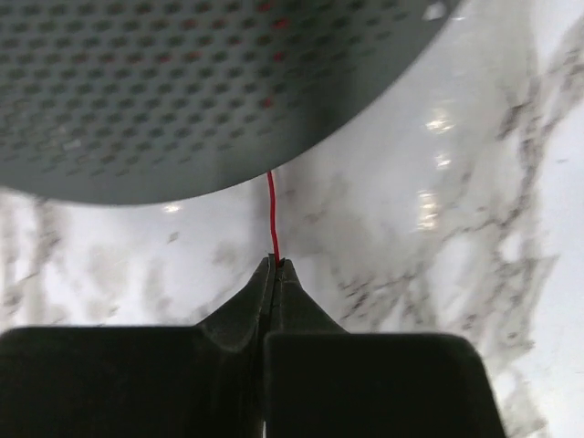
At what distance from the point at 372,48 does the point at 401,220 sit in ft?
0.302

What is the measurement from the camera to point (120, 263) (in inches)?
6.73

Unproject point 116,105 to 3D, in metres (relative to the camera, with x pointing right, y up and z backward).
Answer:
(-0.041, 0.027, -0.081)

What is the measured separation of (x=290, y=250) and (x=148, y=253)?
2.66 inches

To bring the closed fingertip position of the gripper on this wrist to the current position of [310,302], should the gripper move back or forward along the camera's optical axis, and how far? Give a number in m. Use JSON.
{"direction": "back", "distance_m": 0.051}

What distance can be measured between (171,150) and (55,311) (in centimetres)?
15.1

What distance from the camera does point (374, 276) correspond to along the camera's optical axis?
0.528ft

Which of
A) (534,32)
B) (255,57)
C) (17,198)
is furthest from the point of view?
(17,198)

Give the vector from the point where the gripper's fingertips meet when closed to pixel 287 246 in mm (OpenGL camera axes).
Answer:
(3, 8, -11)

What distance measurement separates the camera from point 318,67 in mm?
74

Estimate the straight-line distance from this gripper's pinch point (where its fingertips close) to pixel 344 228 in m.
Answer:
0.033

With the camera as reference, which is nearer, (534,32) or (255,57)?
(255,57)

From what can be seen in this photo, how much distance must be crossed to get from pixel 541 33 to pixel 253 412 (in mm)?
155

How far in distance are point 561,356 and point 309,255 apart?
0.126 meters

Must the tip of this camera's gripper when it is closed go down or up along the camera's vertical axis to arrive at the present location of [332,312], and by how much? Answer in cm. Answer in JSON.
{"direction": "down", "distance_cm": 2.3}

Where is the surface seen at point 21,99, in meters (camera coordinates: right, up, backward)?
(-0.064, 0.029, -0.083)

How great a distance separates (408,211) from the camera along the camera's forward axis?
151mm

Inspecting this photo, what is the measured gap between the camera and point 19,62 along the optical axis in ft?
0.263

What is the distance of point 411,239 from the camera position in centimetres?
15.4

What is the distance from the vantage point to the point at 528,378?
0.169m

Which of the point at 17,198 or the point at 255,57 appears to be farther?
the point at 17,198

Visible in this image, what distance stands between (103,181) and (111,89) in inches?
0.86

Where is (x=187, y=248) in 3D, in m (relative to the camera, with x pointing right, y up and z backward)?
(-0.050, -0.012, -0.165)

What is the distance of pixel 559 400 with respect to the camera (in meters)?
0.171

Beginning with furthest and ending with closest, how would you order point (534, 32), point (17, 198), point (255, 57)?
point (17, 198) → point (534, 32) → point (255, 57)

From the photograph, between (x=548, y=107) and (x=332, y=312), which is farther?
(x=332, y=312)

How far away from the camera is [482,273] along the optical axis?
6.13 inches
